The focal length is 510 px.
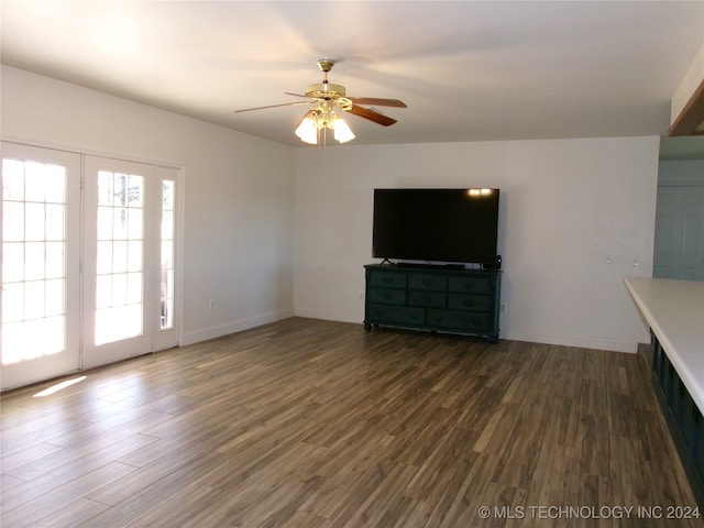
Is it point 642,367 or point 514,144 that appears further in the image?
point 514,144

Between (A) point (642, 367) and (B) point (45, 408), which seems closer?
(B) point (45, 408)

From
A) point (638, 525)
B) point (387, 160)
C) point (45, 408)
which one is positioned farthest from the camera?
point (387, 160)

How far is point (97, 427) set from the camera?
3365 millimetres

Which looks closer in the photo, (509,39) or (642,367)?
(509,39)

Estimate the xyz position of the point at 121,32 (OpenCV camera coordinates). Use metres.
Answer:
(-1.38, -1.39, 3.04)

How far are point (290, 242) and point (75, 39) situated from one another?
4609mm

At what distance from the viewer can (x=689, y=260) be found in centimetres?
775

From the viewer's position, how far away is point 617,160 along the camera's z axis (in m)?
5.86

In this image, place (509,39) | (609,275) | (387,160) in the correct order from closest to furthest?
(509,39) < (609,275) < (387,160)

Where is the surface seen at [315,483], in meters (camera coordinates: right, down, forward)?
(-0.20, 1.18, 2.72)

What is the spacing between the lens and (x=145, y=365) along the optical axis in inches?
191

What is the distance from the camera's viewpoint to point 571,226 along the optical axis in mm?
6098

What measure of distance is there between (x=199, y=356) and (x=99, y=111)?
252cm

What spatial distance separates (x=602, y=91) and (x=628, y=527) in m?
3.16

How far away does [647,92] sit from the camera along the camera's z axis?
3988 millimetres

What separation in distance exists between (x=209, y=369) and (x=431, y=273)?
2.92 m

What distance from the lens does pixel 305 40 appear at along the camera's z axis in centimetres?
307

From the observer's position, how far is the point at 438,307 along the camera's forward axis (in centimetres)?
631

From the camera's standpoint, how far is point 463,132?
591 centimetres

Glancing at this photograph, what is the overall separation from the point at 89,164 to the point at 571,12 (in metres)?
4.00

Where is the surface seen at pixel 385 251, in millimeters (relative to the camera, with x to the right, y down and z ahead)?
(448, -169, 6773)

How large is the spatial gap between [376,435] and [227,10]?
271 cm
